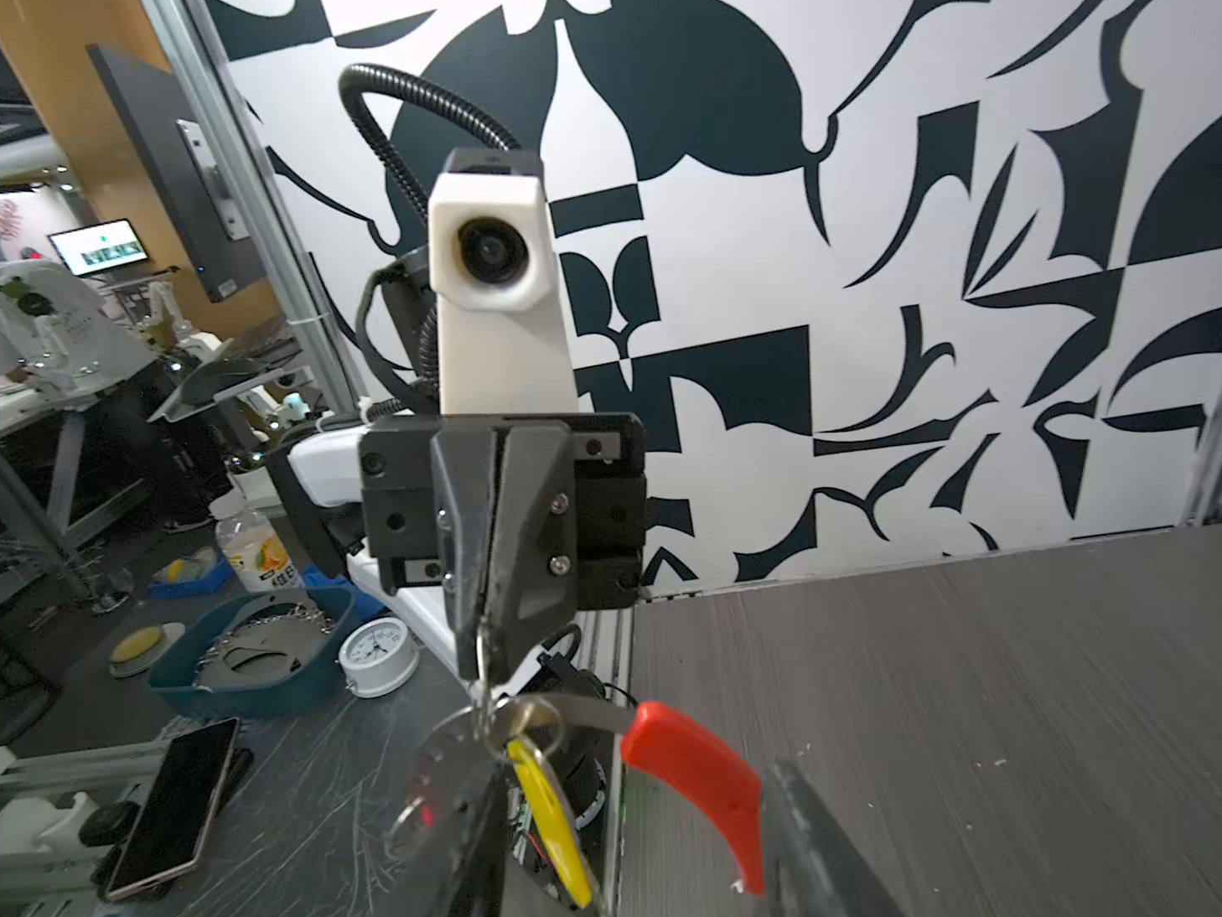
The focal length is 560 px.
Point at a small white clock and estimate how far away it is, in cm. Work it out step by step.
Position in the image: (380, 652)
Opposite edges: (360, 627), (395, 688)
Span in pixels = sqrt((395 - 360)**2 + (688 - 627)**2) = 70 px
Physical span ~ 9.0 cm
Depth = focal length * physical span / span in pixels = 560 * 9.0 / 70 = 72.0 cm
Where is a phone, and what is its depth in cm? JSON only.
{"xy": [163, 847], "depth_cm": 54.6}
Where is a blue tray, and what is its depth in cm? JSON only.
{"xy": [285, 697], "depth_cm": 67.0}
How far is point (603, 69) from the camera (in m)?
0.53
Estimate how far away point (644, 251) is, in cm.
60.8
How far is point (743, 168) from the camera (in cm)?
56.7
